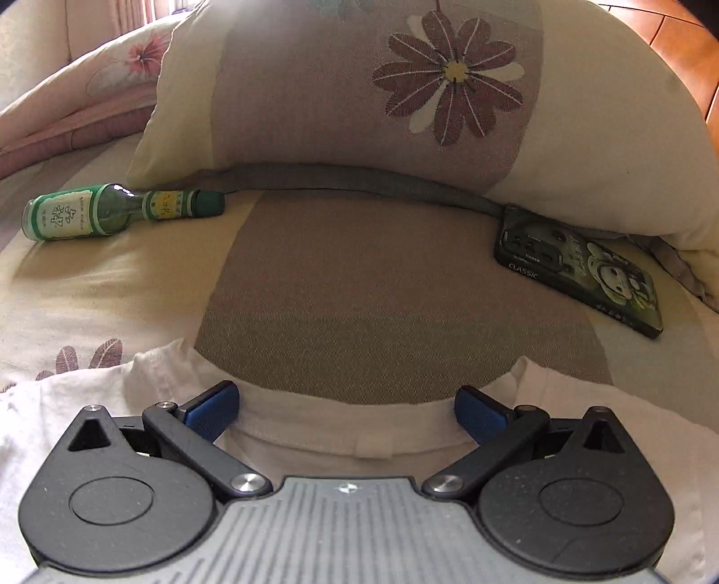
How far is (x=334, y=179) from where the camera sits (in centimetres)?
26.2

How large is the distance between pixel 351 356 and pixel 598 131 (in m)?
0.249

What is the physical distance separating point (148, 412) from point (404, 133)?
0.226 m

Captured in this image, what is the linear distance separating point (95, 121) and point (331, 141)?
53.6 centimetres

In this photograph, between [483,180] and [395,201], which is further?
[395,201]

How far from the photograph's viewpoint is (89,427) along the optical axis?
0.067m

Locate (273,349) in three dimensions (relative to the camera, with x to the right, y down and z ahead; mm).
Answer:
(-37, 21, 165)

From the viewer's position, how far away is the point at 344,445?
0.424 feet

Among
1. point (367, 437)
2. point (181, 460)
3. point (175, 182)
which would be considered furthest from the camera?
point (175, 182)

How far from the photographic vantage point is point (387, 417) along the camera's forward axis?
0.138 m

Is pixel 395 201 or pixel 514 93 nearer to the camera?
pixel 514 93

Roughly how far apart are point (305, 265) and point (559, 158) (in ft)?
0.671

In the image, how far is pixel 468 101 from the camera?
0.621ft

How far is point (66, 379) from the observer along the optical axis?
0.144 metres

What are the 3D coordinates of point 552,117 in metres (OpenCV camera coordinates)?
(0.148, -0.138, 0.180)

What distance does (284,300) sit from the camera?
0.187 meters

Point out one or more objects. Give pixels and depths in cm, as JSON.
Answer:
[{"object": "collar", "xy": [355, 431], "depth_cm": 13.3}, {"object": "bed", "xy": [382, 279], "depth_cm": 20.0}]

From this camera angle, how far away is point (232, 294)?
19.0 centimetres
